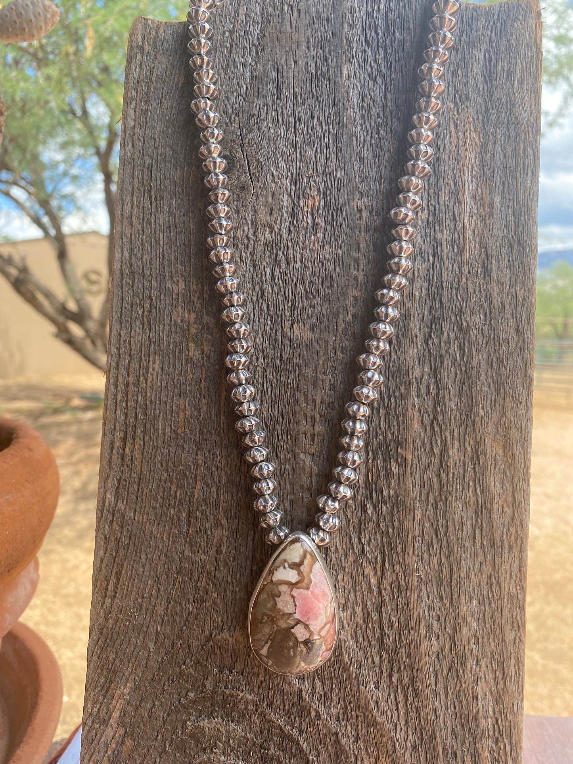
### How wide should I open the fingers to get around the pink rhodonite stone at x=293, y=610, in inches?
approximately 1.1 in

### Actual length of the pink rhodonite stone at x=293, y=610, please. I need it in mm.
approximately 45 mm

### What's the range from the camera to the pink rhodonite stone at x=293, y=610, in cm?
approximately 21.9 cm

